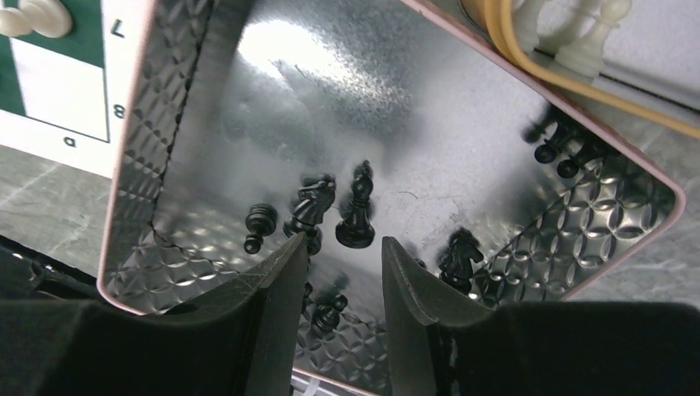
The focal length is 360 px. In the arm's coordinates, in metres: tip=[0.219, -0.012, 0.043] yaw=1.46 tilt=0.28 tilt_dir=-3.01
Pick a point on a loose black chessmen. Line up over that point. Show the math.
Loose black chessmen: at (357, 210)
Where the gripper would land: (348, 202)
Error right in the image ≈ 0.004 m
Error up in the image ≈ -0.003 m
Image right, in the arm's axes = (cos(yaw), sin(yaw)) = (cos(1.46), sin(1.46)) = (0.111, 0.994)
Image up, in the arm's axes = (-sin(yaw), cos(yaw)) = (-0.994, 0.111)
Move = error right × image right + error up × image up = 0.004 × (0.111, 0.994) + (-0.003) × (-0.994, 0.111) = (0.003, 0.004) m
New position = tip + move = (0.219, -0.012) + (0.003, 0.004) = (0.222, -0.008) m
Distance to move = √(0.003² + 0.004²) = 0.005 m
Lined up to begin with (within 0.02 m)? 0.005 < 0.02, so yes
